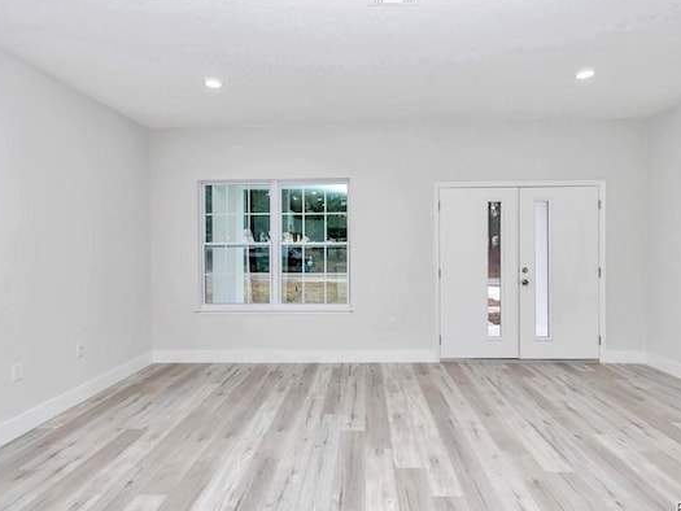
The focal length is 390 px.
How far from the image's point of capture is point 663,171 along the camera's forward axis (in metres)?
3.91

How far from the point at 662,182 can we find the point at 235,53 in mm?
4359

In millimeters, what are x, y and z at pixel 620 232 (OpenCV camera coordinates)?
(3124, -255, 4169)

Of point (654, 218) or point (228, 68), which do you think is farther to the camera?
point (654, 218)

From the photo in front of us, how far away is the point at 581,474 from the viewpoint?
215 centimetres

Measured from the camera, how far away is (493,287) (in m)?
4.29

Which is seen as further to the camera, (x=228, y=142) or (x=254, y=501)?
(x=228, y=142)

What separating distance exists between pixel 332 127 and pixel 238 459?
11.1ft

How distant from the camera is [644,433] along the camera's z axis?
2590 mm

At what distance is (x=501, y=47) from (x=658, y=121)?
2.67 metres

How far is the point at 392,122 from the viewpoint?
4.28m

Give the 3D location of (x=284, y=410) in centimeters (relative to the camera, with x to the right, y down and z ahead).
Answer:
(-44, 124, 314)

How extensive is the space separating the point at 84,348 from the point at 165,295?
113cm

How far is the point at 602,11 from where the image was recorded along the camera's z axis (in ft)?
7.15

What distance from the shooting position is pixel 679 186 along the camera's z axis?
12.1 ft

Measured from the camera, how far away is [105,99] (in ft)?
11.9

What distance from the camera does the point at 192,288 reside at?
4564mm

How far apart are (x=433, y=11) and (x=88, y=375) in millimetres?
3967

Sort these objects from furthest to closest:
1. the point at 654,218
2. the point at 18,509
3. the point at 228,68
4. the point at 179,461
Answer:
1. the point at 654,218
2. the point at 228,68
3. the point at 179,461
4. the point at 18,509

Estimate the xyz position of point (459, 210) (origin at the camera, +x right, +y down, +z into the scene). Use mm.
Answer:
(1356, -509, 4311)

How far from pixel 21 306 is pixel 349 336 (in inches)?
115

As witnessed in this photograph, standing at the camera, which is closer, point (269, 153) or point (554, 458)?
point (554, 458)

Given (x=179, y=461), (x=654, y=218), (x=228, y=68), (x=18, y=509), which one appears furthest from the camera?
(x=654, y=218)
